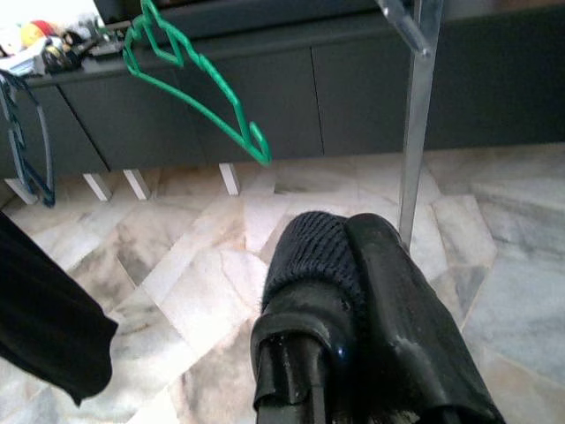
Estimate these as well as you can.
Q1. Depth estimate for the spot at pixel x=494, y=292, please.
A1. 88.6cm

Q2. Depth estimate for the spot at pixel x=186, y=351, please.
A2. 92.7cm

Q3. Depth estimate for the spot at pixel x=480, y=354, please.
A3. 79.3cm

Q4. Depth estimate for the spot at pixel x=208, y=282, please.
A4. 108.1cm

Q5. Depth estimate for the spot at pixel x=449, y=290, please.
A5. 91.4cm

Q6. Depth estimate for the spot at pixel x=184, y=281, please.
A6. 110.2cm

